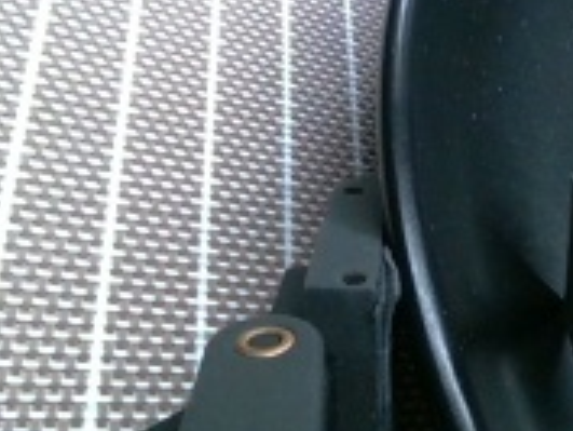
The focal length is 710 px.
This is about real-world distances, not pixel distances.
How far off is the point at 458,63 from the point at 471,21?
13 mm

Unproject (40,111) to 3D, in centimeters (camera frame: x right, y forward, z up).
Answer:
(-3.4, 10.8, 1.5)

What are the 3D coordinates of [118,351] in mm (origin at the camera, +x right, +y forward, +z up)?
(-21, 97, -17)

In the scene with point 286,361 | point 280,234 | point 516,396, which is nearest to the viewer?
point 286,361

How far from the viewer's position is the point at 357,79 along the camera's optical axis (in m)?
0.132

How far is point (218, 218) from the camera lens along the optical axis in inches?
4.32

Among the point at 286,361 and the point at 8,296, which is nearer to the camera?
the point at 286,361

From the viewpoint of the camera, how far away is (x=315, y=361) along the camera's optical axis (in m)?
0.066

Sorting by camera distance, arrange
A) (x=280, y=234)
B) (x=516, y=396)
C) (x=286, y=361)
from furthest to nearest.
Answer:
(x=280, y=234) → (x=516, y=396) → (x=286, y=361)

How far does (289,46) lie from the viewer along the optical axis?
12.9 cm

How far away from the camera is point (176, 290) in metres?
0.103

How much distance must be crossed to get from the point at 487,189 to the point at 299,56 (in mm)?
43

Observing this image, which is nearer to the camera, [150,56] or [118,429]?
[118,429]

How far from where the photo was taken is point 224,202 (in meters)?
0.111

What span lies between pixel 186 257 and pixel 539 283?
5.3cm

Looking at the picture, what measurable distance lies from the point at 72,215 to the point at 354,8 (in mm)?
70

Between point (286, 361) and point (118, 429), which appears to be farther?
point (118, 429)

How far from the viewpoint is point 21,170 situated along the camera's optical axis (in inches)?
4.06

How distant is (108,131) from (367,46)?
0.175 ft

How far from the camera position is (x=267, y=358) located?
0.221 feet

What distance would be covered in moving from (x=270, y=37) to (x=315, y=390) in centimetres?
8.1

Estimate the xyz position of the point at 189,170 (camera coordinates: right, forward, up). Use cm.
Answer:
(-1.4, 11.2, 0.7)

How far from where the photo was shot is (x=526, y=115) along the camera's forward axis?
12.8 cm
